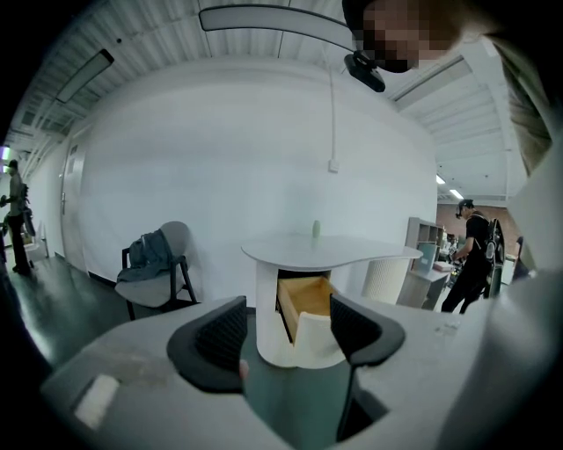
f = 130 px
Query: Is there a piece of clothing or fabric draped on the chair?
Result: Yes, a dark bluish-grey piece of fabric is draped on the chair.
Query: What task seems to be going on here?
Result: Opening or closing a table drawer
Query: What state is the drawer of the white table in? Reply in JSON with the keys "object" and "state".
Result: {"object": "drawer", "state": "open"}
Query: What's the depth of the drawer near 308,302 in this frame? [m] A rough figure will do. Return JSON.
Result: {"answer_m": 0.52}
